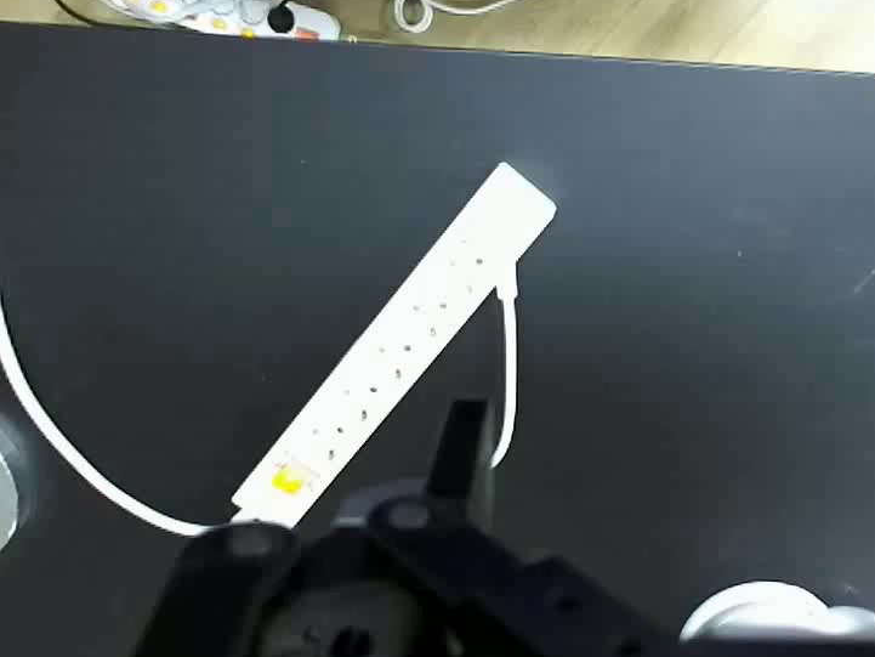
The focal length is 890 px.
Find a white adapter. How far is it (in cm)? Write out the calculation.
Pixel: (490, 234)
Endpoints: (361, 334), (417, 379)
Size in the image = √((417 − 361)² + (379 − 334)²) = 72 px
Real size ≈ 5.1 cm
Depth = focal length × real size / size in the image = 890 × 5.1 / 72 = 63.0 cm
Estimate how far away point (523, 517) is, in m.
0.70
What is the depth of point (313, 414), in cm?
65.1
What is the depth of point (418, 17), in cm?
149.6
